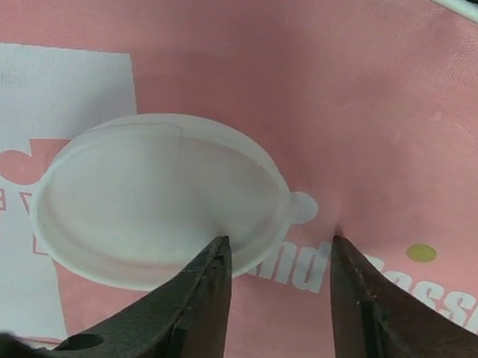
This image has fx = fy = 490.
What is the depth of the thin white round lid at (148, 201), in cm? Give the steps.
Real size ≈ 6.7 cm
Edge pixels: (34, 222), (282, 177)
Size in the image = √((282 - 34)² + (222 - 177)²) = 252 px
Distance from the camera = focal length × real size / size in the image = 490 × 6.7 / 252 = 13.0 cm
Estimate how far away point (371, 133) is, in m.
0.118
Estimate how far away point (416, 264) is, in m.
0.141
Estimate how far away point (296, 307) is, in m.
0.152
